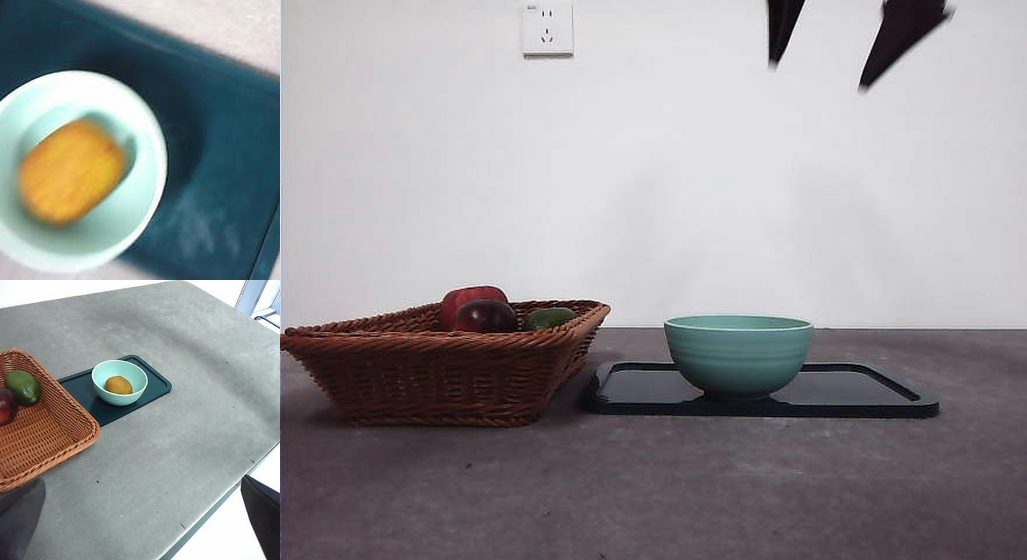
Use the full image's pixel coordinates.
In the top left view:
What's the actual width across the brownish-orange fruit near (72, 170)? Answer in a sentence.
Answer: I'd say 2.9 in.
Estimate the camera's range to the brownish-orange fruit near (72, 170). Answer in a sentence.
Answer: The depth is 13.6 in.
